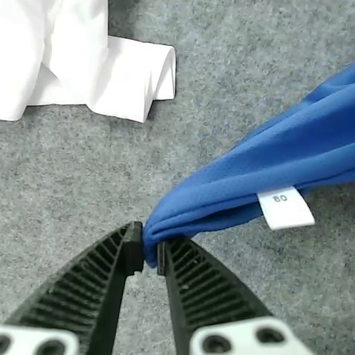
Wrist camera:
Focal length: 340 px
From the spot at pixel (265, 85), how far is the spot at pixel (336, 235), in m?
approx. 0.093m

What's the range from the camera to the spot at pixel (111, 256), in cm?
approx. 11.0cm

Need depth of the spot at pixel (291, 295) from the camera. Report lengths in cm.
approx. 19.9cm

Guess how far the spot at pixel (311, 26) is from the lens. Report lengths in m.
approx. 0.186m

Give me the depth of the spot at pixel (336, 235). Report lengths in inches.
approx. 7.7in

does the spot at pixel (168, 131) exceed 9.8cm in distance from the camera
yes

